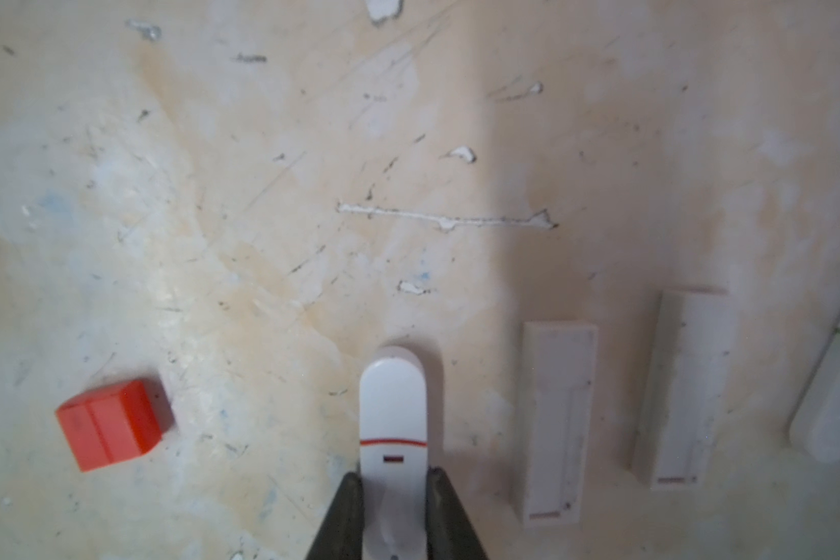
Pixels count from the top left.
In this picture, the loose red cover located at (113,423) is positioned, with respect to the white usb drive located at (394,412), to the left.
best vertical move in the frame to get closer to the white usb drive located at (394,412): up
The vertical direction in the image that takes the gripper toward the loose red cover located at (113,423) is up.
